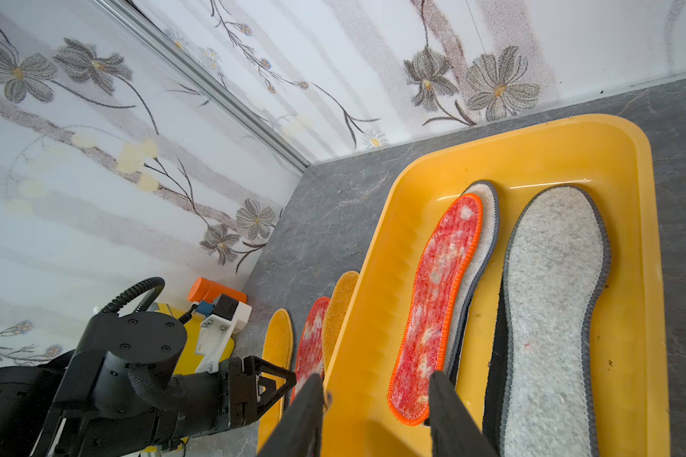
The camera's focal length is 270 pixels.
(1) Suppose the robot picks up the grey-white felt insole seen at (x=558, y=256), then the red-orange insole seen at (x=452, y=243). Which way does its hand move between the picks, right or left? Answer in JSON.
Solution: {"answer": "left"}
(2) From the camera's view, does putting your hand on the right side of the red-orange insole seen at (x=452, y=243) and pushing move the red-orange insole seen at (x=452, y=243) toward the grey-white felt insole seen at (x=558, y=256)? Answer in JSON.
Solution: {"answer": "no"}
